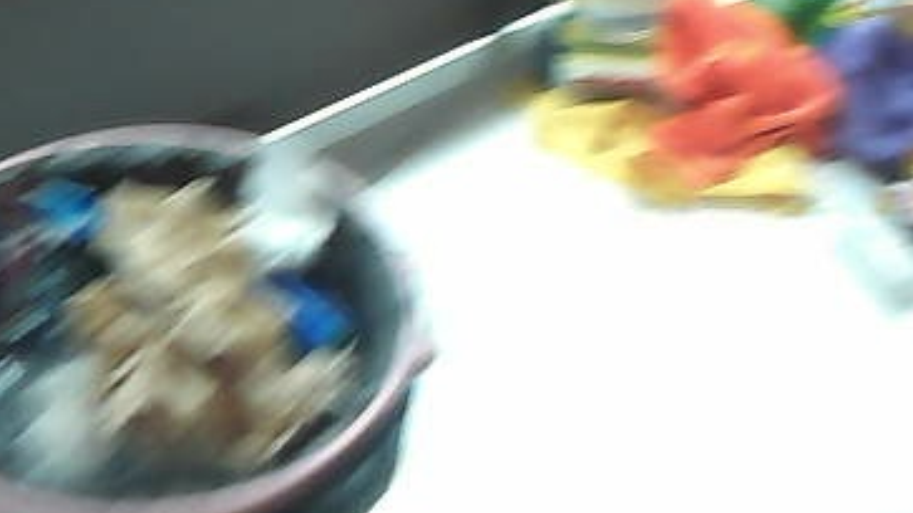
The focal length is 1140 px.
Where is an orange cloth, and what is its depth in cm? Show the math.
Pixel: (750, 89)
Opposite edges: (661, 72), (841, 92)
Size in pixels = sqrt((841 - 661)^2 + (92 - 72)^2) = 181 px
Real size: about 16.4 cm
Depth = focal length * real size / size in pixels = 1140 * 16.4 / 181 = 103.3 cm
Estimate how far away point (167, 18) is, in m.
0.862
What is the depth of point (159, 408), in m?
0.462
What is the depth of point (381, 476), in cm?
47.5
